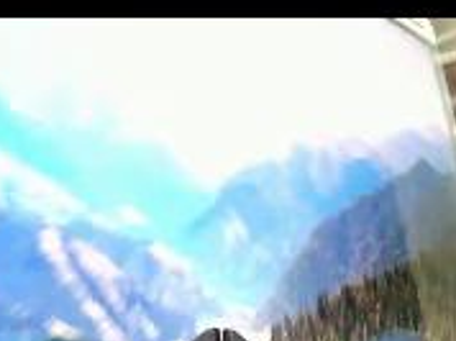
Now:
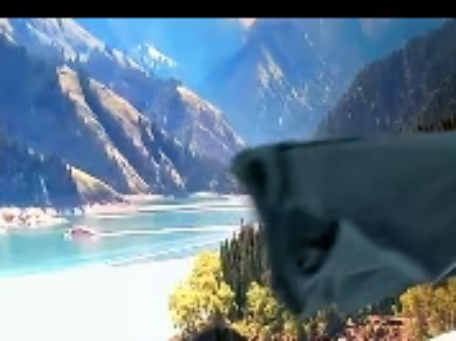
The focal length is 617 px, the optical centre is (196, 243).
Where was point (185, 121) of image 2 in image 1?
[159, 276]
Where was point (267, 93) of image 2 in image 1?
[233, 248]
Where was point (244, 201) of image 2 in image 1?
out of view
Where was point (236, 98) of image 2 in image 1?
[205, 254]
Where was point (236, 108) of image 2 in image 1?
[205, 263]
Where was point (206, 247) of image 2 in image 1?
out of view
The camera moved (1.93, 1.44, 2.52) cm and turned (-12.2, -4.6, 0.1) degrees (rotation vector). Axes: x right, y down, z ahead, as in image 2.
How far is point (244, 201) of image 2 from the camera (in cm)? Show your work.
Same point in image 1: out of view, so can't triangulate
Estimated depth ≈ 54.5 cm
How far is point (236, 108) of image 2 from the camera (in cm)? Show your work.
Same point in image 1: (205, 263)
Lens distortion: small
Corrected for the turn = (205, 263) rotated by (12.2, 4.6, -0.1) degrees = (255, 130)
Shift in y = 130 − 108 = 22 px
Pixels from centre = 130 − 243 = -113 px
Depth = (focal length × move down − pixels from centre × move ahead) / shift = (617 × 1.44 − (-113) × 2.52) / 22 = (888.48 − (-284.76)) / 22 = 1173.24 / 22 = 53.3 cm
